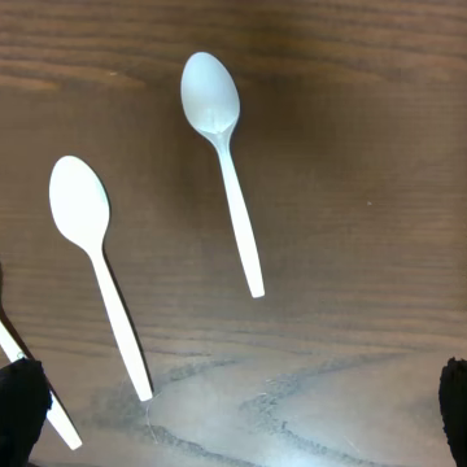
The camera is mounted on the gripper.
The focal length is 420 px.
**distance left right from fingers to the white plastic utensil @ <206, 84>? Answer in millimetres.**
21 mm to the left

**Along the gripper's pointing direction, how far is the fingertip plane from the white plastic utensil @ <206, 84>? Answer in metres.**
0.226 m

